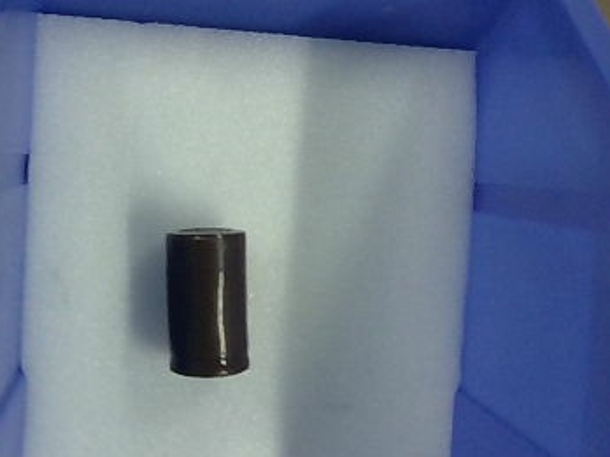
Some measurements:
how far away is point <4, 396> from the camera in this shot
1. 28.7 cm
2. 13.6 cm
Answer:
1
how far away is point <430, 317> from the camera in this shot
1. 35.3 cm
2. 72.3 cm
3. 147.9 cm
4. 302.6 cm
Answer:
1
how far away is point <379, 405> from the camera in this shot
1. 19.7 cm
2. 35.2 cm
3. 63.0 cm
Answer:
2
how far away is point <349, 160> from the camera in this shot
1. 34.0 cm
2. 10.5 cm
3. 61.3 cm
4. 18.9 cm
Answer:
1
